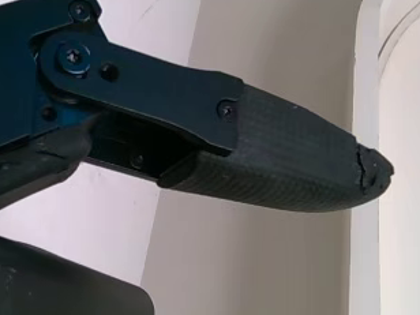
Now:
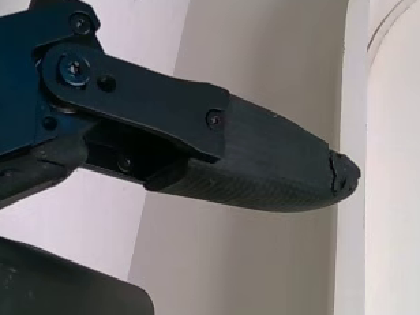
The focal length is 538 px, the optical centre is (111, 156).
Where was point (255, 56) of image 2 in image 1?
[264, 67]
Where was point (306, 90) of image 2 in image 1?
[316, 101]
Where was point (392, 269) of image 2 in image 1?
[406, 282]
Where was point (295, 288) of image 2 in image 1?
[308, 302]
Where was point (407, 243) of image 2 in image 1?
out of view
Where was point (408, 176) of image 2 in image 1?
out of view
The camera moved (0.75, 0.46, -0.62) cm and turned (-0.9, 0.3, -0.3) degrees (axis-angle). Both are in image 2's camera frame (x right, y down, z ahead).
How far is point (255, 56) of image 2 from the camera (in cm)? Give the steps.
In image 1: (264, 67)
Lens distortion: small
With the camera's turn undone = (264, 67) rotated by (0.9, -0.3, 0.3) degrees = (262, 59)
Shift in x = 262 - 255 = 7 px, too small to triangulate
Depth ≈ 75.8 cm
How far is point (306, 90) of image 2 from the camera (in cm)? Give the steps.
In image 1: (316, 101)
Lens distortion: small
With the camera's turn undone = (316, 101) rotated by (0.9, -0.3, 0.3) degrees = (313, 94)
Shift in x = 313 - 306 = 7 px, too small to triangulate
Depth ≈ 71.3 cm
